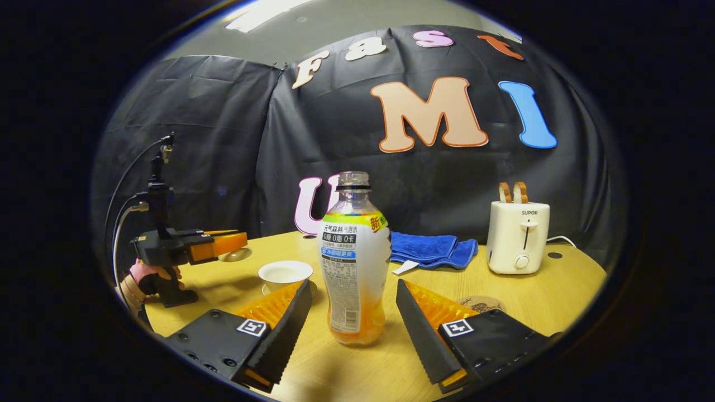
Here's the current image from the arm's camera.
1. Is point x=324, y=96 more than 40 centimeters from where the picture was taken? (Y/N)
Y
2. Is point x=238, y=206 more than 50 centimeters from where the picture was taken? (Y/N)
Y
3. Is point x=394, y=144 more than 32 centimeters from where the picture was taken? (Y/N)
Y
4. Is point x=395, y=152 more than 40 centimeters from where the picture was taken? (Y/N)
Y
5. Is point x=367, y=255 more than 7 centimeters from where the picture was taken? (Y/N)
Y
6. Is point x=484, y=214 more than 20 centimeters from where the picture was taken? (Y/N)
Y
